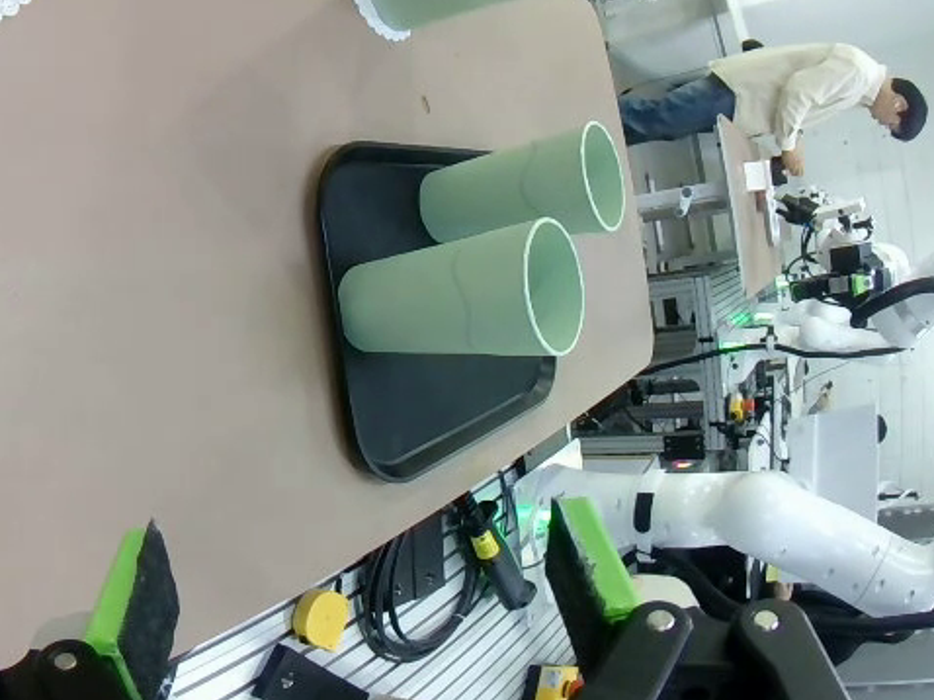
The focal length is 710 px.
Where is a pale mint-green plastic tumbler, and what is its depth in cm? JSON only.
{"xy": [499, 290], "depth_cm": 40.9}
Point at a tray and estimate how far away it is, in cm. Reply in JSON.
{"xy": [417, 407], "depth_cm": 56.9}
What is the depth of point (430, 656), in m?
0.785
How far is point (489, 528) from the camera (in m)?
0.829
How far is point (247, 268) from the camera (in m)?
0.451
